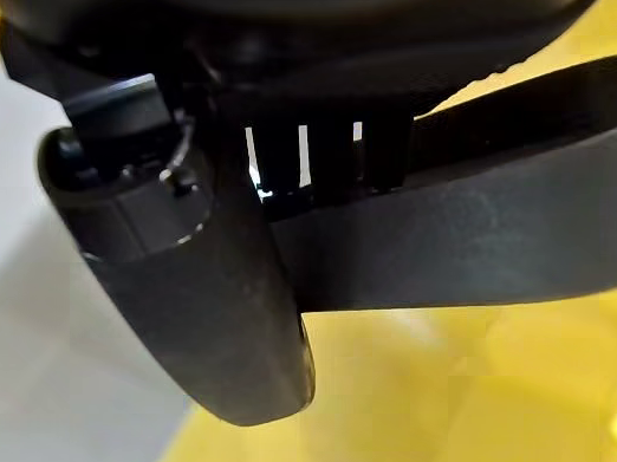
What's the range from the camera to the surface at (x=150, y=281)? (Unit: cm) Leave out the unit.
6

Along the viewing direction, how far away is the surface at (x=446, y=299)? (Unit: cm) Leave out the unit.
8

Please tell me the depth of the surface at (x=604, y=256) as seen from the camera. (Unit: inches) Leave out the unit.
3

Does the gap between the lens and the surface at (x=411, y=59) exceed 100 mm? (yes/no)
no

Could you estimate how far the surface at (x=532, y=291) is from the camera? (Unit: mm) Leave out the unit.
78

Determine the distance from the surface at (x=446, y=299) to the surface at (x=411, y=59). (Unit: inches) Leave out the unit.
2

